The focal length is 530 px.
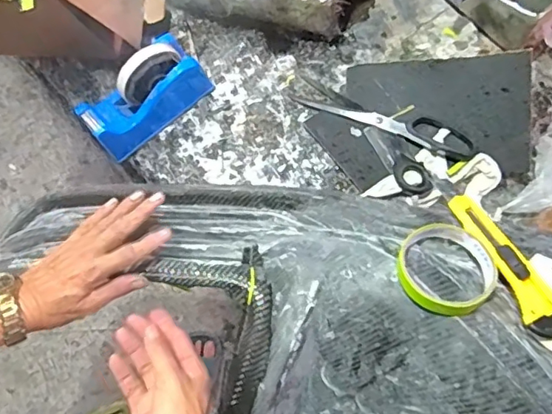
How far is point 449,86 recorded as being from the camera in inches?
25.83

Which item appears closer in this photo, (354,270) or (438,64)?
(354,270)

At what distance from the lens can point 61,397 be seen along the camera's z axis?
1373 mm

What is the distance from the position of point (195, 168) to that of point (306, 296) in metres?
0.27

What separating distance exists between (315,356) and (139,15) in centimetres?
47.2

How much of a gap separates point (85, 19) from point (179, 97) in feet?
0.49

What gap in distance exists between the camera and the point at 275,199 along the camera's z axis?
0.58 m

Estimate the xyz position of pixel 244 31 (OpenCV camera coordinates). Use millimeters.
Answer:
(-43, -245, 725)

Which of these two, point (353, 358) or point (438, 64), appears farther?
point (438, 64)

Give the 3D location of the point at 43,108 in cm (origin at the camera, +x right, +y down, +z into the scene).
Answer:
(-67.5, -28.7, 151.9)

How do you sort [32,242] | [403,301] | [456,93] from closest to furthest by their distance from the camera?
1. [403,301]
2. [32,242]
3. [456,93]

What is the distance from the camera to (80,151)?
1.52 meters

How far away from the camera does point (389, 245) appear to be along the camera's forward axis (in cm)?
50.6

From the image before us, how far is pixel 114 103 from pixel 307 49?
0.27 meters

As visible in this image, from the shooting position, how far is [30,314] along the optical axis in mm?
498

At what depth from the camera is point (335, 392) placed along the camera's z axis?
0.51m

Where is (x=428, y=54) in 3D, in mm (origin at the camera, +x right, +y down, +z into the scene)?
(193, -192, 656)

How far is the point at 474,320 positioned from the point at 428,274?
0.176ft

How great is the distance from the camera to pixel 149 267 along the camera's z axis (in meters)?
0.53

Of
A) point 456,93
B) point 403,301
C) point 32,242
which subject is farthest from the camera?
point 456,93

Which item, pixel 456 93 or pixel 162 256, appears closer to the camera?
pixel 162 256

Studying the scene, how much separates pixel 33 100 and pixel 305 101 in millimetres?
1134

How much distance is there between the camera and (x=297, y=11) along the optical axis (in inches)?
25.40
